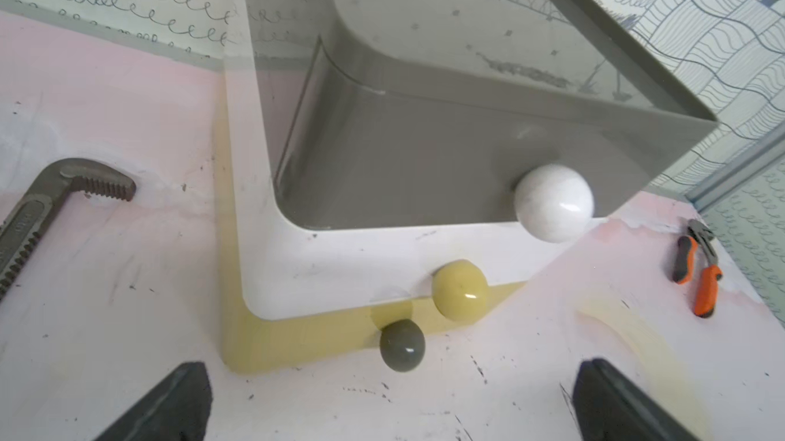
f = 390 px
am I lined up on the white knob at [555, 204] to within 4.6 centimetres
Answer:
No.
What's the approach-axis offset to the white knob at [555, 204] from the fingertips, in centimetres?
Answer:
5.8
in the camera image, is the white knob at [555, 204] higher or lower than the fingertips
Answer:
Higher.
